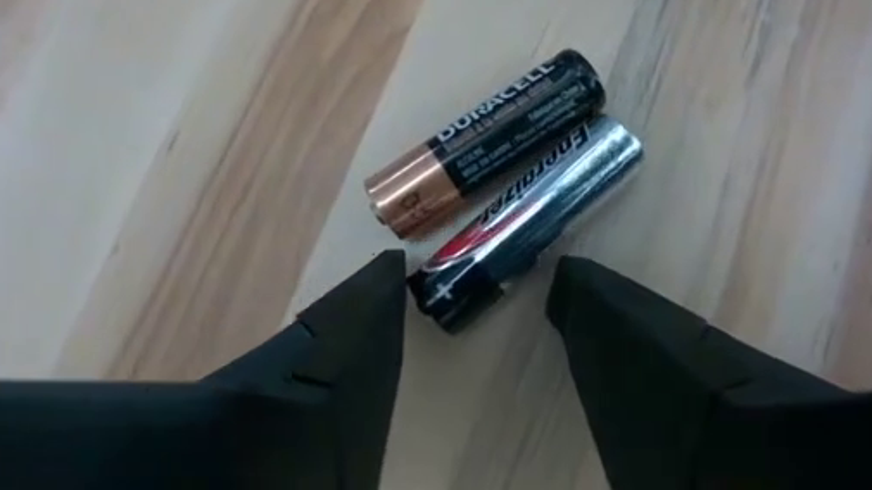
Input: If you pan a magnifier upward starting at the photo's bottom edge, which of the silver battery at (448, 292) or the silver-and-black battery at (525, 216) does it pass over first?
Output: the silver battery
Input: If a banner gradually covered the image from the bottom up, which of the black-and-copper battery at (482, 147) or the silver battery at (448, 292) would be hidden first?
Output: the silver battery
